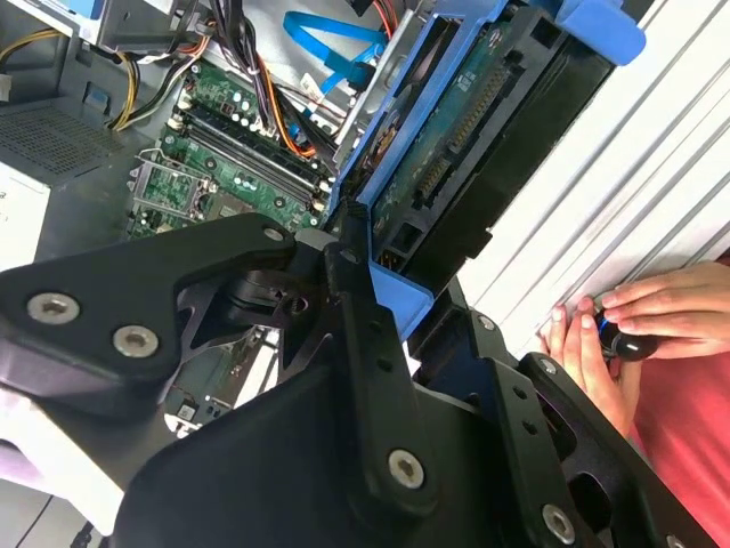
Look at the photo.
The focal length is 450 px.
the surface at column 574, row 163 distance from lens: 17.0 inches
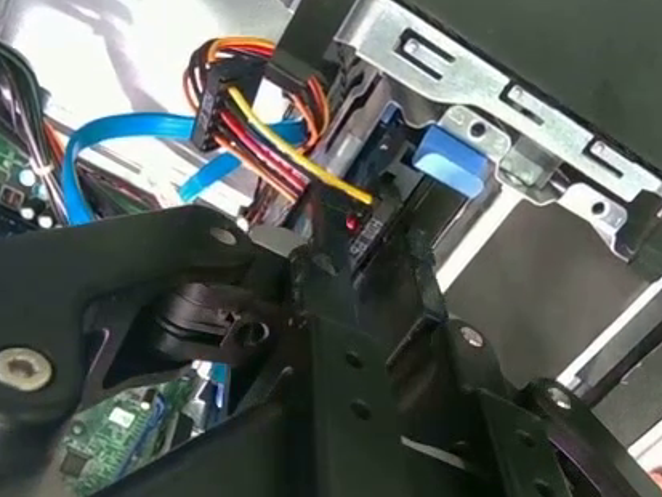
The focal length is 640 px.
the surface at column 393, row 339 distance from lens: 5.2 inches
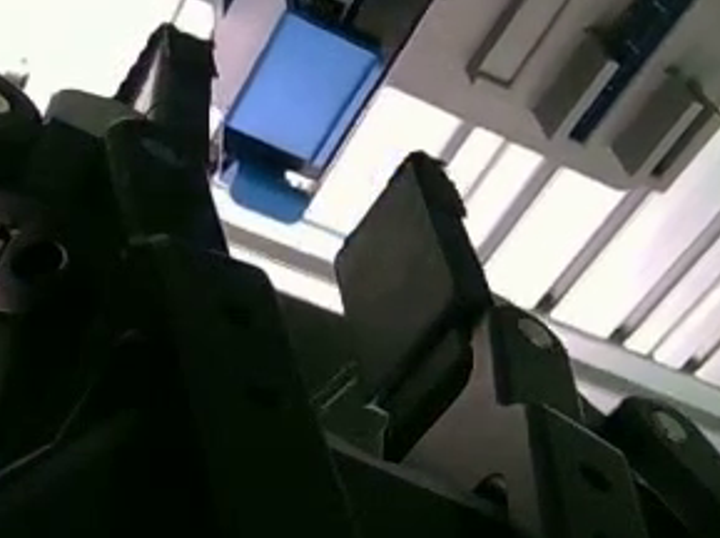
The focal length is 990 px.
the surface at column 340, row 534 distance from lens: 3.0 inches
